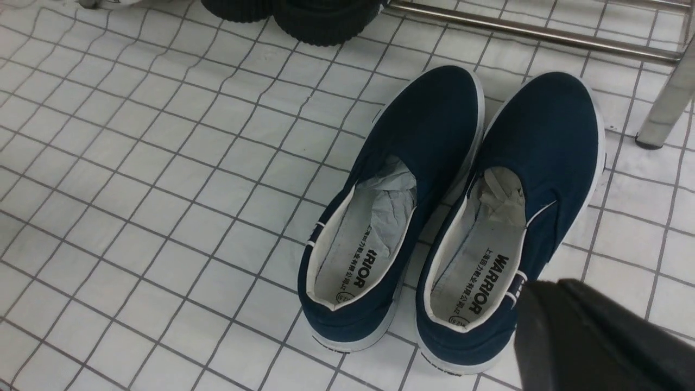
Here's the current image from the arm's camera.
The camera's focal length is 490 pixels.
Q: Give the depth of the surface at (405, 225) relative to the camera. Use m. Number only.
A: 0.348
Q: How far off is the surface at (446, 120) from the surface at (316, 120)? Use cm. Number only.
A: 15.0
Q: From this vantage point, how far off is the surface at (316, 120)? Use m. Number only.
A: 0.487
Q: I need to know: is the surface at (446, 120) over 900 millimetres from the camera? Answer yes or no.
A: no
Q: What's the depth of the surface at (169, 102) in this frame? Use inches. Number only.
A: 21.0
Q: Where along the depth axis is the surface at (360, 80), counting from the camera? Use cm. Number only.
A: 50.4
